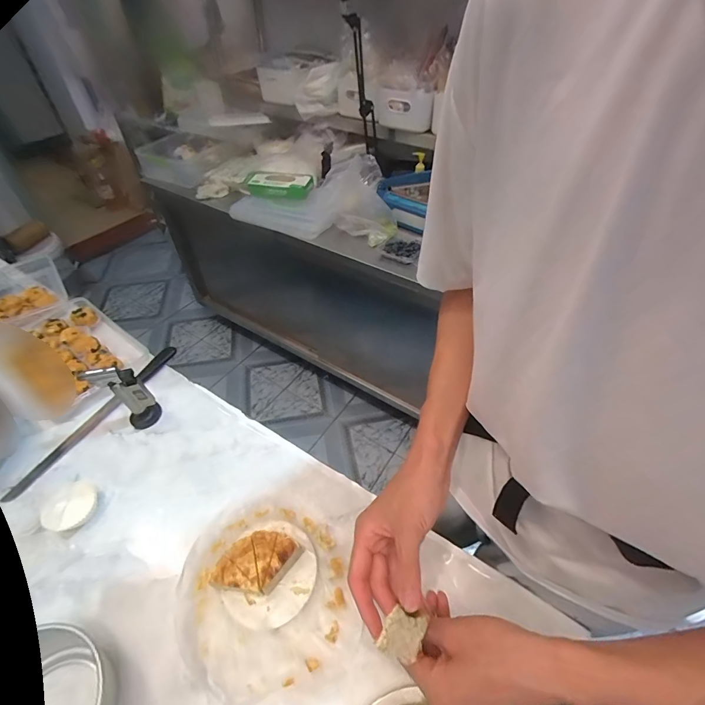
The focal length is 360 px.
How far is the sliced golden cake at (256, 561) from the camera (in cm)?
50.8
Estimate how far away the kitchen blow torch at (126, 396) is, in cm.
64.0
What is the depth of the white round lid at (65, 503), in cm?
54.6
